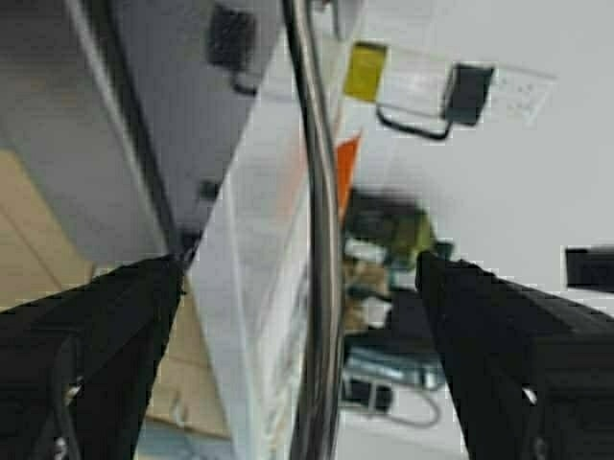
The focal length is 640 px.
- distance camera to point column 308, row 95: 18.3cm
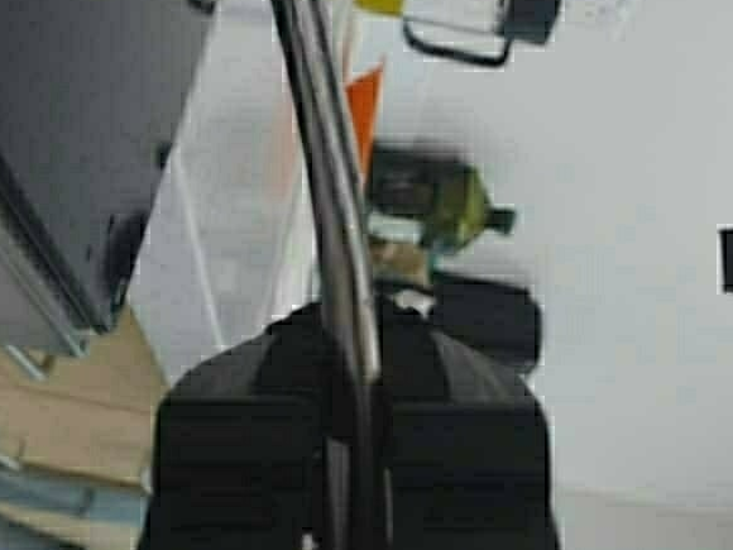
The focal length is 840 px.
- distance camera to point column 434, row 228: 127.4cm
